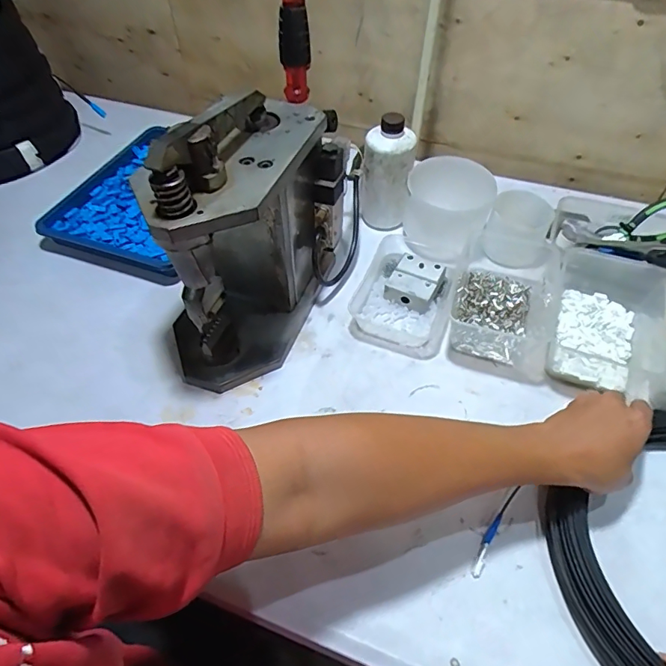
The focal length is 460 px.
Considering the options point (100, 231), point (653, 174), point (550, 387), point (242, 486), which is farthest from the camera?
point (653, 174)

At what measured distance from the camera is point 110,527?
0.231 meters

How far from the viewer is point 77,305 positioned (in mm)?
639

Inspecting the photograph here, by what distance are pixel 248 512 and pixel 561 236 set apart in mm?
610

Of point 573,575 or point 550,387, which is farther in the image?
point 550,387

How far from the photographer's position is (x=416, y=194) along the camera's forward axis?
67.7 cm

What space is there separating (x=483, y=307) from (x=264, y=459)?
0.405 metres

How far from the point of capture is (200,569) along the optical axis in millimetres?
260

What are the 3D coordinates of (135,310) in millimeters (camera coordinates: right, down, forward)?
(-273, -32, 642)

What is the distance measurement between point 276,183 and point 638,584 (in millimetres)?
490

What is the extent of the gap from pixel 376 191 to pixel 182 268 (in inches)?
13.68

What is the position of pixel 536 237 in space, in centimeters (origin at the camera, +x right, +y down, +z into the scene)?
(28.9, -13.5, 65.7)

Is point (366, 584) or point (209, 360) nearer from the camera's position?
point (366, 584)

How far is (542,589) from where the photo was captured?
41.4 cm

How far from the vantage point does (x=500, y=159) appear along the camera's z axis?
903 mm

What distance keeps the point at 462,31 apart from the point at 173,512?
835 mm

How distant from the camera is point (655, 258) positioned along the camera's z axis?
568 mm

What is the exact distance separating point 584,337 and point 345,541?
1.246 feet

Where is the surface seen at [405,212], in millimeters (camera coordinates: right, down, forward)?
(111, -183, 707)

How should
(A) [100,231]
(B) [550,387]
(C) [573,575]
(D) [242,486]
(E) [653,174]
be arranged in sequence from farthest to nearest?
(E) [653,174], (A) [100,231], (B) [550,387], (C) [573,575], (D) [242,486]

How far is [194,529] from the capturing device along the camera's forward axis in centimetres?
25.1

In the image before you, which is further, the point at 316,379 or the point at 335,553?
the point at 316,379

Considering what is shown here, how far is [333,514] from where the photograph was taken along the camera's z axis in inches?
12.39
